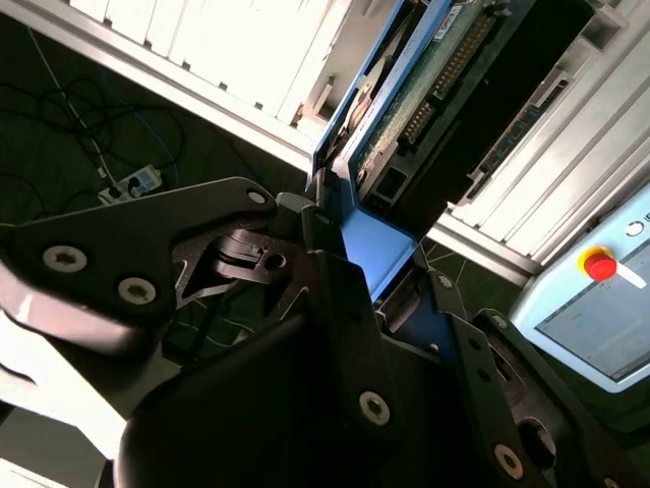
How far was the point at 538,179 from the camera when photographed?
0.43 meters

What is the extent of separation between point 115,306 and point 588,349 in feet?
1.93

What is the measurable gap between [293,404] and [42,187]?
162.3 cm

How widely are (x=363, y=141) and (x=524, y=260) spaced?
1.297 ft

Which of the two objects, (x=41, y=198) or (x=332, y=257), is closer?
(x=332, y=257)

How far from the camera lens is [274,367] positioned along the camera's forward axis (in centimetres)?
7.3

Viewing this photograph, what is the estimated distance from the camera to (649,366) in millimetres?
506

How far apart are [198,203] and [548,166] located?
43.2 cm

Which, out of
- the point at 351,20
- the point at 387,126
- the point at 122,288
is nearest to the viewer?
the point at 122,288

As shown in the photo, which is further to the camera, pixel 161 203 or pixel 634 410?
pixel 634 410

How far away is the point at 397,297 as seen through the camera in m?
0.13

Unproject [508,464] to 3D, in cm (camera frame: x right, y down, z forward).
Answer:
(3.2, 3.9, 7.1)

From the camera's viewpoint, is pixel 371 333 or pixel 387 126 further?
pixel 387 126

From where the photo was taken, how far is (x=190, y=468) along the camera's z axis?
5.3cm

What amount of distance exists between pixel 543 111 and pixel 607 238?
0.545ft

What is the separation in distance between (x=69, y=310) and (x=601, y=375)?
0.64 m

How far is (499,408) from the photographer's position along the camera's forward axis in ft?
0.27

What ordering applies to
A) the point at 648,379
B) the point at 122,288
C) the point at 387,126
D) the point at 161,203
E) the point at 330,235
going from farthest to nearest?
1. the point at 648,379
2. the point at 387,126
3. the point at 330,235
4. the point at 161,203
5. the point at 122,288

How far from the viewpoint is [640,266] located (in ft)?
1.46

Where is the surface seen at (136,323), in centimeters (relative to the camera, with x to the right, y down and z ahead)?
(-3.0, 1.3, 6.5)

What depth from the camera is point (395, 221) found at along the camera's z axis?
129 mm

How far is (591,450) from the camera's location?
0.09 m

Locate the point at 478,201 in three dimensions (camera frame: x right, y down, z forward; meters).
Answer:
(0.171, -0.048, 0.448)
